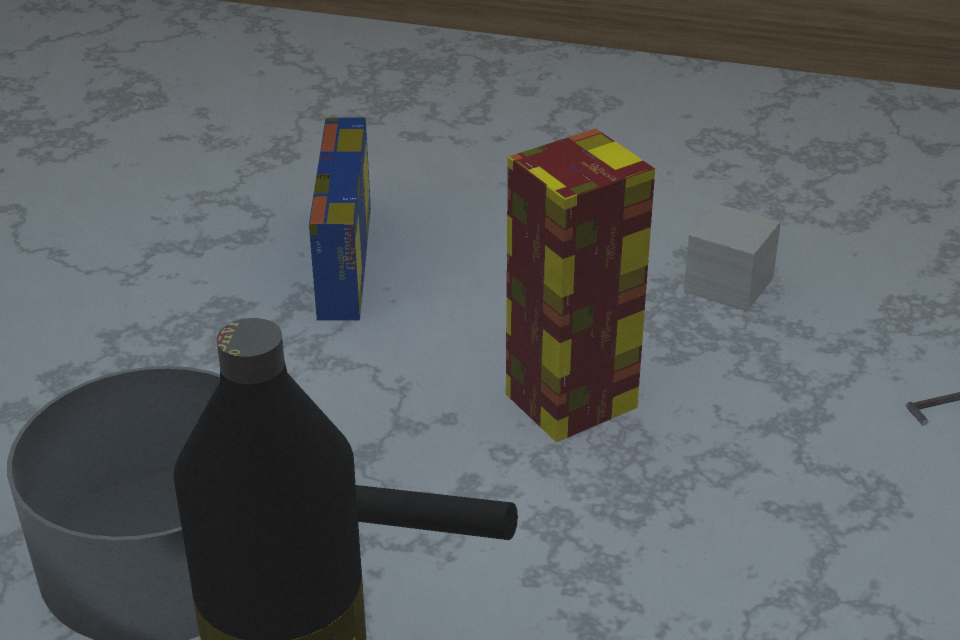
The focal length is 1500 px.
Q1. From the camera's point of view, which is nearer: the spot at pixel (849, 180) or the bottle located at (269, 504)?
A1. The bottle located at (269, 504) sits closer.

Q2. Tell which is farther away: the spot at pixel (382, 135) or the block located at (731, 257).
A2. The spot at pixel (382, 135) is further.

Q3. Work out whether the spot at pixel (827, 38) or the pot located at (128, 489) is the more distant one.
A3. The spot at pixel (827, 38), I'd say.

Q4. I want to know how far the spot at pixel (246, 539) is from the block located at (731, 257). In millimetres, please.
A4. Best guess: 624 mm.

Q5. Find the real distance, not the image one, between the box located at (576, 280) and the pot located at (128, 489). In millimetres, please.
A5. Approximately 349 mm.

